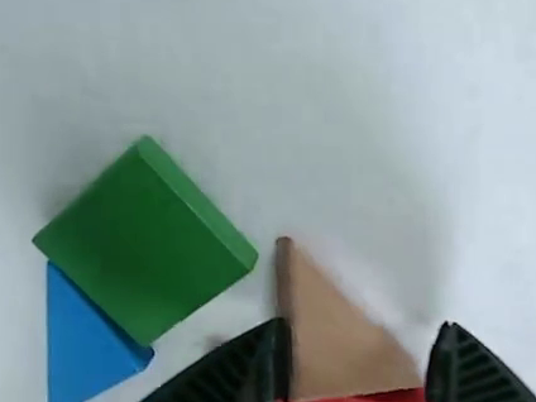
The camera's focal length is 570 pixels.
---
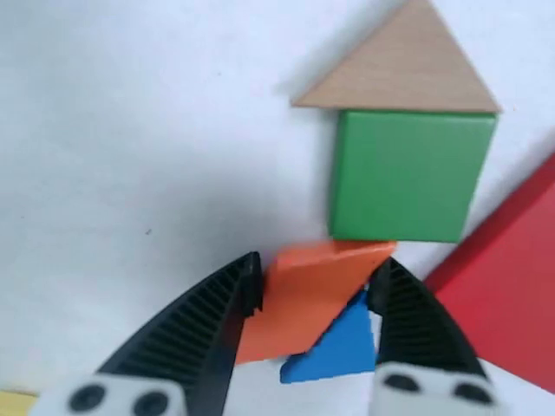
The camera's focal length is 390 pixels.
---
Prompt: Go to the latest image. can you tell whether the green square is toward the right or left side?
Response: right

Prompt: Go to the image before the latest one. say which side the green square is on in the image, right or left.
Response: left

